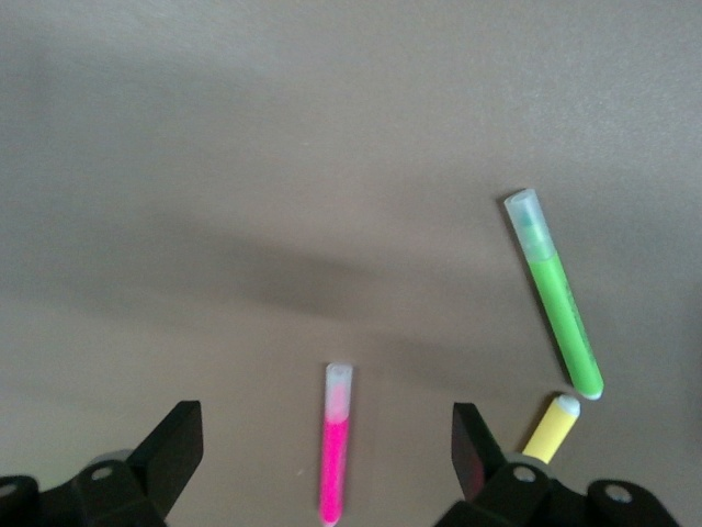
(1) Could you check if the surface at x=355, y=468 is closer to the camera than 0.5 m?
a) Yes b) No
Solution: a)
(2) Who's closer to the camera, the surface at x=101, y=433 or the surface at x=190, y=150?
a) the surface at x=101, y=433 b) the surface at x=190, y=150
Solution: b)
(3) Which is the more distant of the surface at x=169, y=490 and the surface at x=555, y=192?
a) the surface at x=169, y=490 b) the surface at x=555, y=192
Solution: b)
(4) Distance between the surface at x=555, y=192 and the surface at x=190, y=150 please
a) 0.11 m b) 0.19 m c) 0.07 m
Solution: b)
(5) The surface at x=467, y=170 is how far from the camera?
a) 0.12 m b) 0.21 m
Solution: b)
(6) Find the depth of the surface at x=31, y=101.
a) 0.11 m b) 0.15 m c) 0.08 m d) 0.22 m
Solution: d)
